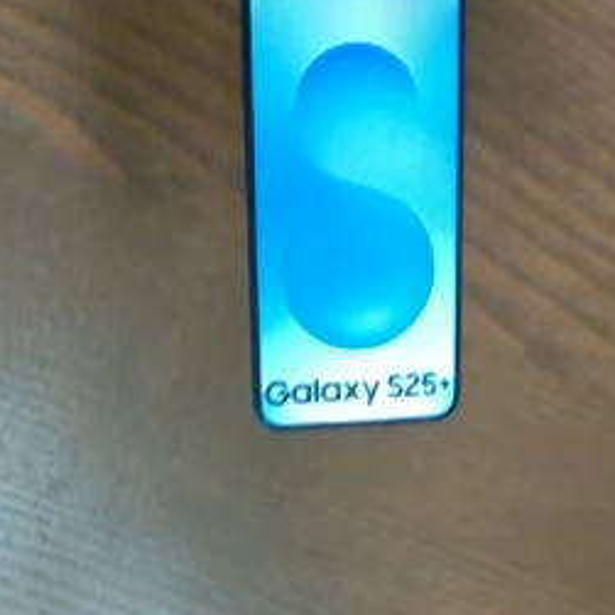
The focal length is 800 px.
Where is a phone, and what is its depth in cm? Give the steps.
Pixel: (354, 30)
Opposite edges: (251, 192), (459, 192)
Size in the image = 459 - 251 = 208 px
Physical size ≈ 7.3 cm
Depth = focal length * physical size / size in the image = 800 * 7.3 / 208 = 28.1 cm
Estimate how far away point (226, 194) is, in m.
0.273
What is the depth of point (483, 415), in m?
0.301
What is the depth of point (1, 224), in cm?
26.4
